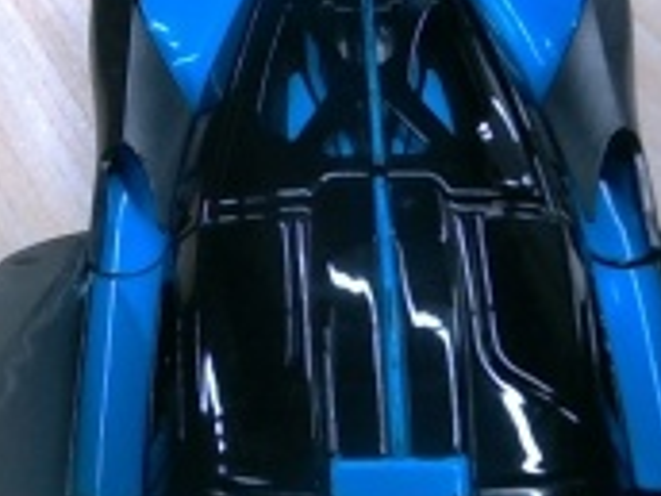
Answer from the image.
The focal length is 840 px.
How far back from the lens is the spot at (424,455)? [centimetres]
=> 6.8
Looking at this photo, what's the depth of the spot at (21,494)? [centimetres]
=> 7.0
From the spot at (48,374), how far is the spot at (424,455)? [centimetres]
=> 3.4
Distance from camera to the spot at (224,478): does it exceed 15 cm?
=> No.
Taking depth into account, what's the distance between the spot at (21,494) and the spot at (224,478)? [centimetres]
=> 1.7
